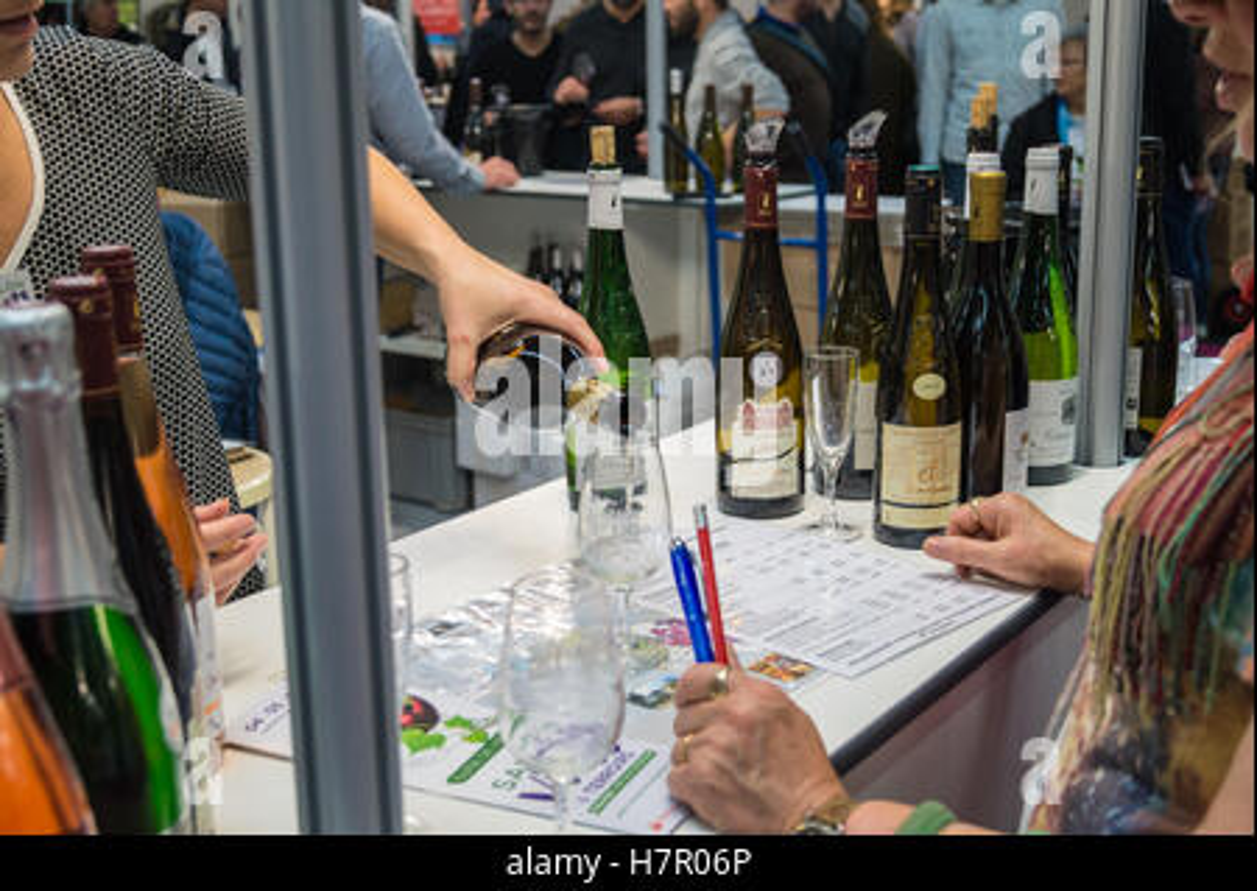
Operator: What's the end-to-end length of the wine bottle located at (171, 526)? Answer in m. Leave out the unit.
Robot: 0.349
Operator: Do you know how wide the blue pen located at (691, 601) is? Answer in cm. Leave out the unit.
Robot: 1.2
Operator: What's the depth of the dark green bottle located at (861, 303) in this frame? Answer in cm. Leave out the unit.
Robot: 182.7
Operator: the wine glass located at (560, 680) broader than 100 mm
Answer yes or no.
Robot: No.
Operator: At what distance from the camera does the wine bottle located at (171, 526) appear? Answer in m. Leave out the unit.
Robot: 1.262
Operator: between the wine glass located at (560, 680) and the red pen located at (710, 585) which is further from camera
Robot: red pen
